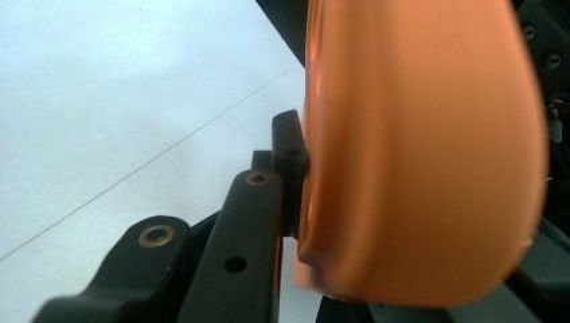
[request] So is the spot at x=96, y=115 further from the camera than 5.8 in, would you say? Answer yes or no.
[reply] yes
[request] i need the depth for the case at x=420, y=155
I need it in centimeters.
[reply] about 4.6 cm
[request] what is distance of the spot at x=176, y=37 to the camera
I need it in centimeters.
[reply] about 29.6 cm
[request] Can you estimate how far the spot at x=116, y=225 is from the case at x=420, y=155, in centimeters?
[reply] about 18.5 cm
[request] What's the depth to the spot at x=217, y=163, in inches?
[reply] about 10.3 in
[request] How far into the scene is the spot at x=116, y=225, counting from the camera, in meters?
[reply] about 0.177 m
